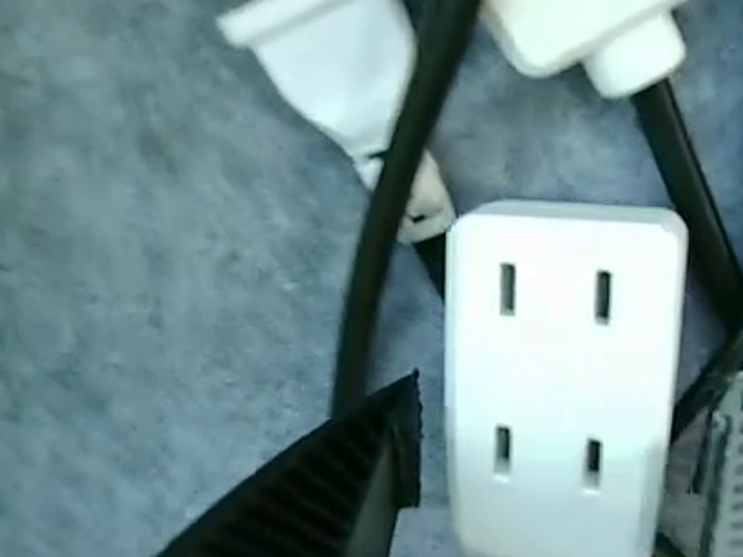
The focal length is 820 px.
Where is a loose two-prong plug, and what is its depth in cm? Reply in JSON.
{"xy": [321, 37], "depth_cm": 10.2}
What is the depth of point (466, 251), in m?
0.11
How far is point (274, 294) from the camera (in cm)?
12.9
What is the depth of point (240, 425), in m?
0.14
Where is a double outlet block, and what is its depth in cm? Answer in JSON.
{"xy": [562, 380], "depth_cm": 11.0}
